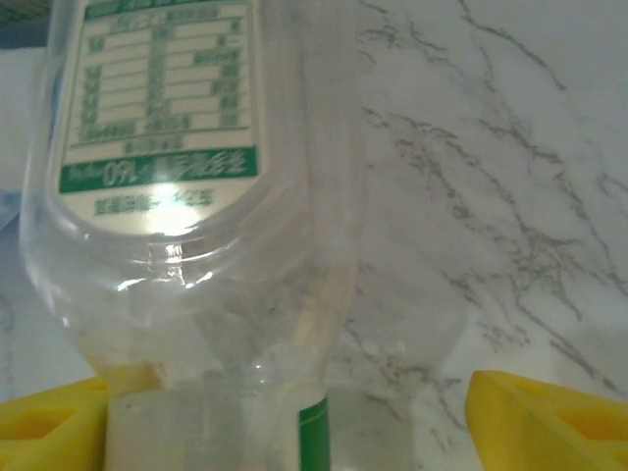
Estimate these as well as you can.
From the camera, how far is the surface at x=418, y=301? 10.1 centimetres
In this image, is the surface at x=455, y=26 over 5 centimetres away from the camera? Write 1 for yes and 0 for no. 1
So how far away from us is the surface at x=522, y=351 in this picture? 9.5 centimetres
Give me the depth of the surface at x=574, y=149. 10.5 centimetres
